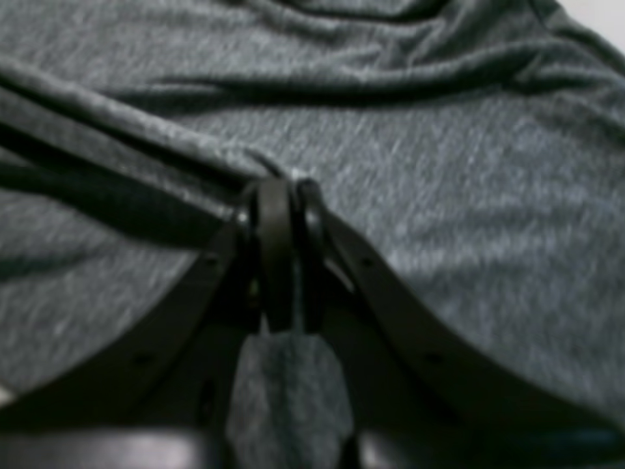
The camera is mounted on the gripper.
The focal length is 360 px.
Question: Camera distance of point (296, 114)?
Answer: about 7.7 in

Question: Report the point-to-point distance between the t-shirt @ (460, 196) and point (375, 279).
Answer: about 5.0 in

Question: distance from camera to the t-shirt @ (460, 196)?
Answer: about 7.3 in

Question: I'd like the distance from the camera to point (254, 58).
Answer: about 8.1 in

